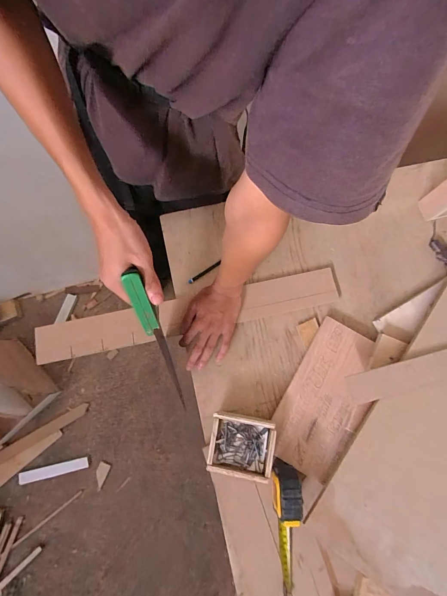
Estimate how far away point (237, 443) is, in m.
0.509
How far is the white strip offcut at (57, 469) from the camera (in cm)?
122.0
